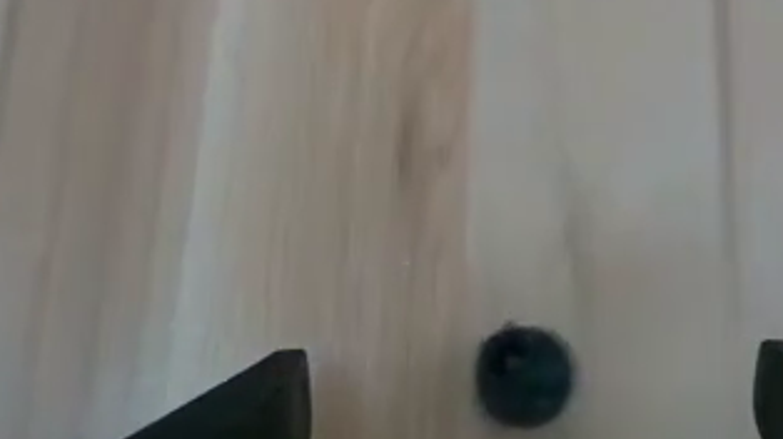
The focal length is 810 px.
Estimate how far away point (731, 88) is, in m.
0.142
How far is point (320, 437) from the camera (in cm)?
12.2
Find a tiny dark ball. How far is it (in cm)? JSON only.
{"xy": [522, 375], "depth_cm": 12.3}
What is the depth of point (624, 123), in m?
0.139
